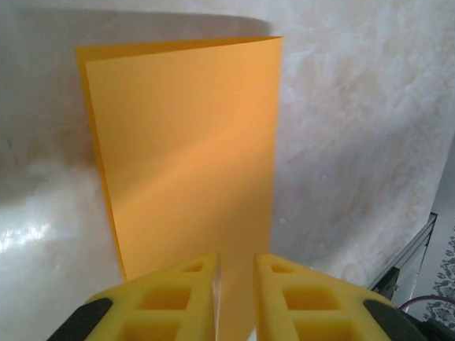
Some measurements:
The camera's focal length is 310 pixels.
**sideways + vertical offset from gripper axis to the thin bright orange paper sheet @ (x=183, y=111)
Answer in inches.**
0.8 to the left and 1.4 up

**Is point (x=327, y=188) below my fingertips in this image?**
no

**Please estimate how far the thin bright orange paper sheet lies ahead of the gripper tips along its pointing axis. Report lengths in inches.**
1.7

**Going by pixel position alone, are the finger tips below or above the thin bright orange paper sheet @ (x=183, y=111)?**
below

